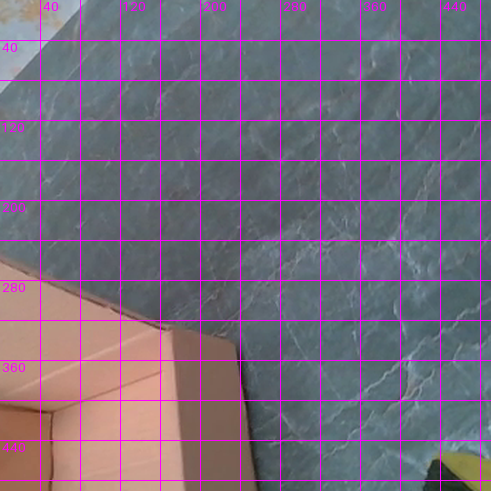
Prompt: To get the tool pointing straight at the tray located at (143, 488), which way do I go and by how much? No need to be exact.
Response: Approximately 22 mm left and 131 mm down.

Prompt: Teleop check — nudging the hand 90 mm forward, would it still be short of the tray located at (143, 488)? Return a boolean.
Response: True

